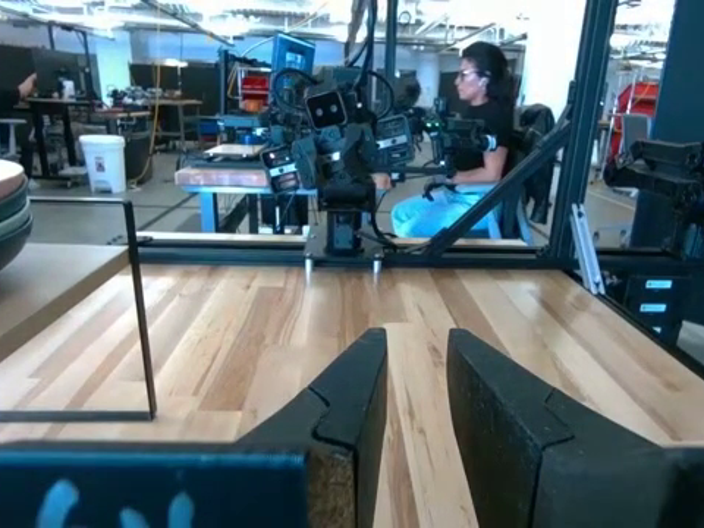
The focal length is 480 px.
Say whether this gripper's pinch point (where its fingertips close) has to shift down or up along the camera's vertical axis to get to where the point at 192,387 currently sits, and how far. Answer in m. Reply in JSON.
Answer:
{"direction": "down", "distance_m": 0.092}

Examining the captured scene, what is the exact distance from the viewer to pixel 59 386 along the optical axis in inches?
17.13

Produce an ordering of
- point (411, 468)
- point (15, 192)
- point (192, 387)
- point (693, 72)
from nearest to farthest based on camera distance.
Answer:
point (15, 192)
point (411, 468)
point (192, 387)
point (693, 72)

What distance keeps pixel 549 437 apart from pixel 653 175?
2.844 feet

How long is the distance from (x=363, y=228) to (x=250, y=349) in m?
0.35

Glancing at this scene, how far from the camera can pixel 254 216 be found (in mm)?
2121

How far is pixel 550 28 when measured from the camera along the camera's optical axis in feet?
9.81

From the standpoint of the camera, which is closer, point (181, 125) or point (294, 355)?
point (294, 355)

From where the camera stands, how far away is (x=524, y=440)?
0.06 metres

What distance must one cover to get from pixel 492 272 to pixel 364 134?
1.088ft

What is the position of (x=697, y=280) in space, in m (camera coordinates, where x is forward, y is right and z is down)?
(0.808, 0.620, 0.030)

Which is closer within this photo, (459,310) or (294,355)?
(294,355)

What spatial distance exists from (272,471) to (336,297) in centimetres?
61.7

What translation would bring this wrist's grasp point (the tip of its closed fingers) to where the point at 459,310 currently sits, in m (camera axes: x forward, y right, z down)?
(0.506, 0.125, 0.040)

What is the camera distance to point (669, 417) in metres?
0.40

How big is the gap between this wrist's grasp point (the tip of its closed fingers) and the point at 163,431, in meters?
0.34

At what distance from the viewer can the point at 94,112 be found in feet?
13.47

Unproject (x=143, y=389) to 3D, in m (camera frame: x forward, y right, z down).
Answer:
(0.434, -0.187, 0.112)

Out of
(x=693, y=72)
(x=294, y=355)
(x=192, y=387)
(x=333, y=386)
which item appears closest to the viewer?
(x=333, y=386)

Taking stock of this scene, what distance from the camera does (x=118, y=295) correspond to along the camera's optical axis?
635 mm

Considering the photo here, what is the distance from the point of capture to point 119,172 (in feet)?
13.73

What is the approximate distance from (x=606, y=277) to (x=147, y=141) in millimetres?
4209

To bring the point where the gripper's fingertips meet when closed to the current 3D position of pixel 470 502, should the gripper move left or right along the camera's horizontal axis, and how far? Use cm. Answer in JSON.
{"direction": "right", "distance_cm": 6.2}

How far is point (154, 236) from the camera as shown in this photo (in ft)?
2.79

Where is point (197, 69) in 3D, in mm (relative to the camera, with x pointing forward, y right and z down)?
(4006, -1273, -1608)

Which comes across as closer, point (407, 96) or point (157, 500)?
point (157, 500)

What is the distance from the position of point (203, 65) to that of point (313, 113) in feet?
12.75
